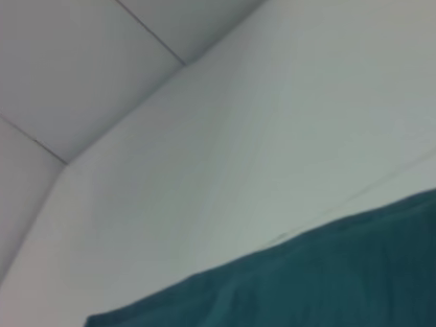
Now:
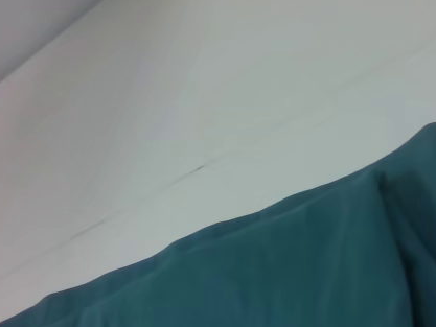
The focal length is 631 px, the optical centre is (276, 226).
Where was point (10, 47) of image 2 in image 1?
[97, 117]
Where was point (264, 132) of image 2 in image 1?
[344, 202]
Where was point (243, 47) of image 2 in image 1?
[318, 117]
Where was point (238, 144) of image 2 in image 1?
[320, 214]
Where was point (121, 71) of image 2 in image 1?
[202, 140]
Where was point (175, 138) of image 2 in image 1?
[257, 207]
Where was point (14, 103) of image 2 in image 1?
[101, 170]
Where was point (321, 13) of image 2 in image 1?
[394, 83]
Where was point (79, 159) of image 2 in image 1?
[167, 226]
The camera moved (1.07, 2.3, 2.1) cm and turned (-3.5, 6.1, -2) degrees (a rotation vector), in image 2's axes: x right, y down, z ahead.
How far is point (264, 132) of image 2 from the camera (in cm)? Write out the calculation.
Match in image 1: (344, 202)
Lens distortion: small
With the camera's turn undone = (344, 202) rotated by (3.5, -6.1, 2) degrees = (278, 165)
Shift in y = 165 - 132 = 33 px
Pixels from centre = 165 - 226 = -61 px
Depth = (focal length * move down - pixels from centre * move ahead) / shift = (631 * 2.3 - (-61) * 2.1) / 33 = (1451.3 - (-128.1)) / 33 = 1579.4 / 33 = 47.9 cm
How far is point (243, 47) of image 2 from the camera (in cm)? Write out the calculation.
Match in image 1: (318, 117)
Lens distortion: small
With the camera's turn undone = (318, 117) rotated by (3.5, -6.1, 2) degrees = (255, 77)
Shift in y = 77 - 47 = 30 px
Pixels from centre = 77 - 226 = -149 px
Depth = (focal length * move down - pixels from centre * move ahead) / shift = (631 * 2.3 - (-149) * 2.1) / 30 = (1451.3 - (-312.9)) / 30 = 1764.2 / 30 = 58.8 cm
